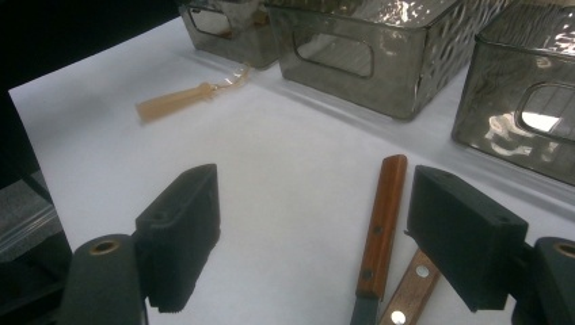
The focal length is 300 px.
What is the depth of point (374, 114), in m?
0.251
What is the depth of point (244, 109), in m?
0.292
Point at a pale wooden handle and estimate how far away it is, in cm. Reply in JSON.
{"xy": [182, 100], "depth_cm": 31.5}
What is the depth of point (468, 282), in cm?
7.1
